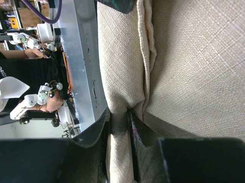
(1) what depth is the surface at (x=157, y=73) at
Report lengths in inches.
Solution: 4.5
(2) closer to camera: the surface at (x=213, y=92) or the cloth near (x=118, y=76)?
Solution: surface at (x=213, y=92)
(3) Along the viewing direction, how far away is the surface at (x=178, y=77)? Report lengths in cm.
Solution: 9.5
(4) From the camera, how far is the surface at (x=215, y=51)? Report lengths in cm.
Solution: 7.1
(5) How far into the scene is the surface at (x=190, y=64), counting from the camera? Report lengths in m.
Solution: 0.085
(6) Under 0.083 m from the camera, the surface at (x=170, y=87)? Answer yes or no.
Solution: no
